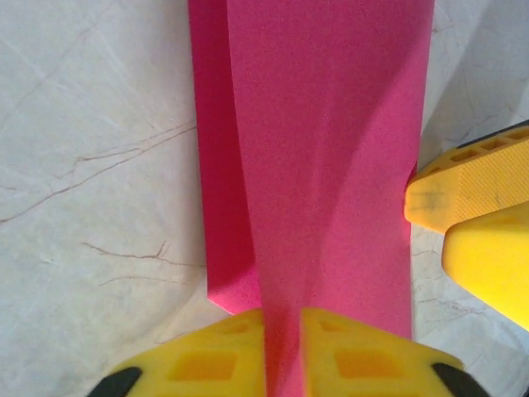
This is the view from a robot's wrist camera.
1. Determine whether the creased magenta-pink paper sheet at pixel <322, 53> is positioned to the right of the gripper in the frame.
yes
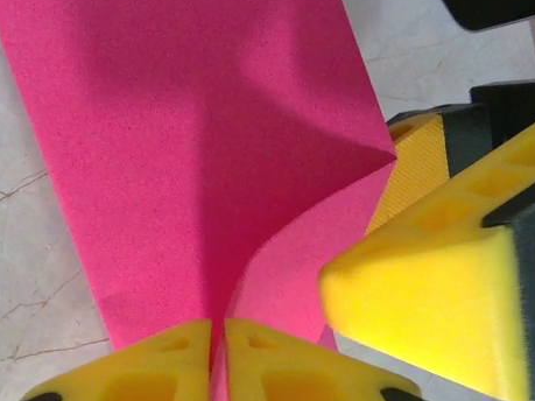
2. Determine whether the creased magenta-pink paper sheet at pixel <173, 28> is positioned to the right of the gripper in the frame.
no
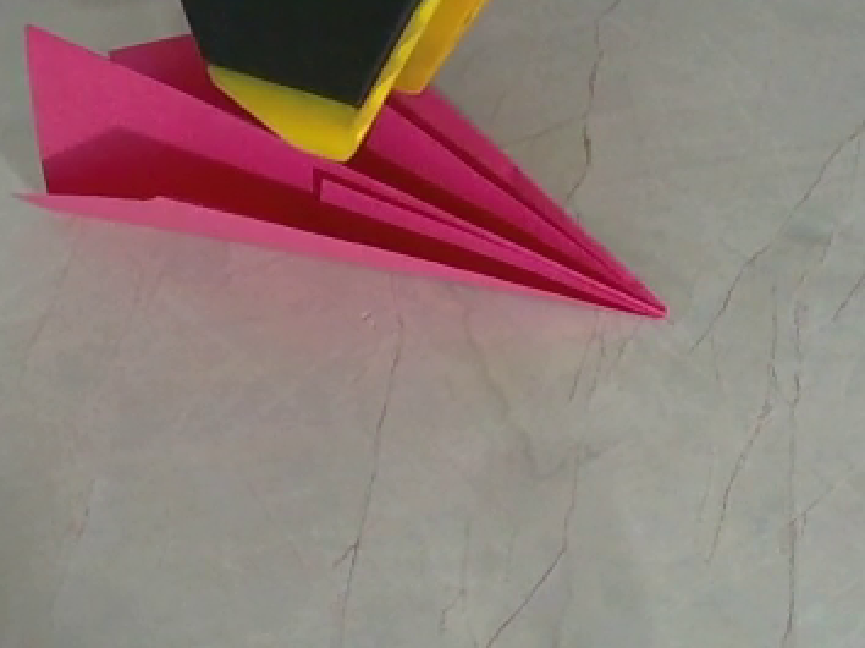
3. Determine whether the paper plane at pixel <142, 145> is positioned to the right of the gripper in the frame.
no
